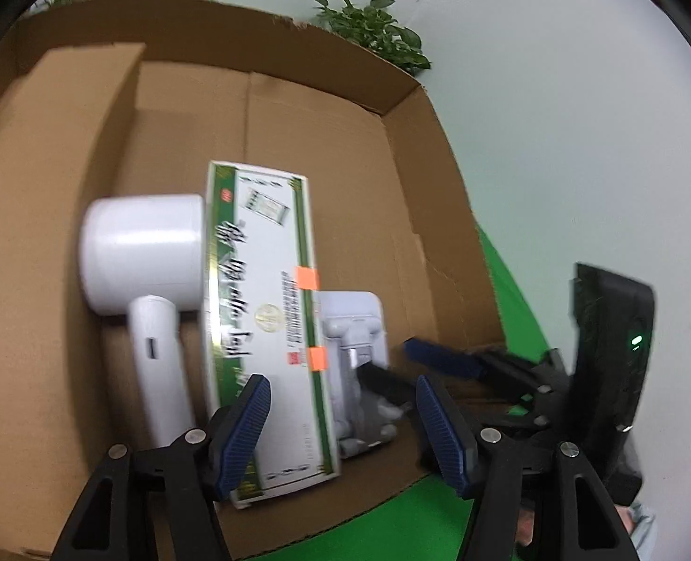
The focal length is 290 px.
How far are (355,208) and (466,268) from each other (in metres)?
0.116

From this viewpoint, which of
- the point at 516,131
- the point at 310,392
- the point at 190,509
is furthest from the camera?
the point at 516,131

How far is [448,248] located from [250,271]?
0.654 feet

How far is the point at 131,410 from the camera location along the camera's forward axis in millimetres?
112

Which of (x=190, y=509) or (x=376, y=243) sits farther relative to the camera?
(x=376, y=243)

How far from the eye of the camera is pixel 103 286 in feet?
0.317

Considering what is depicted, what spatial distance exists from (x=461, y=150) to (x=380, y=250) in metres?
0.668

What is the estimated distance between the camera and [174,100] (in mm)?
172

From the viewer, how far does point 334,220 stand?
235 millimetres

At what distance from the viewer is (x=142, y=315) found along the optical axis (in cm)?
10.7

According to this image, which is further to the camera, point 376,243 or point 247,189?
point 376,243

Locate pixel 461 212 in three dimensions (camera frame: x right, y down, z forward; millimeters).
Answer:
(111, -66, 256)

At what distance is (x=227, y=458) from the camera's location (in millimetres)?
63

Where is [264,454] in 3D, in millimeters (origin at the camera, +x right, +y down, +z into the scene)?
(-39, 83, 116)

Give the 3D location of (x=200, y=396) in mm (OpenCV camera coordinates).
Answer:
(-79, 62, 134)

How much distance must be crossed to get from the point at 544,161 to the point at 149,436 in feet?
2.669

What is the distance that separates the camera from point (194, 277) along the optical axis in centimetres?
11.9

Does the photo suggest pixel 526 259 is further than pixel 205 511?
Yes

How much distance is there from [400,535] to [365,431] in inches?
4.73

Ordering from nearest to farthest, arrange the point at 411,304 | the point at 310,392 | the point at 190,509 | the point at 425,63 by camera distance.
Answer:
the point at 190,509 < the point at 310,392 < the point at 411,304 < the point at 425,63

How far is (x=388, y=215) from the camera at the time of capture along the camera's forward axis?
0.278 m

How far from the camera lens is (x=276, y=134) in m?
0.221

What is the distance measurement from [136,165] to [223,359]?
5.77 inches
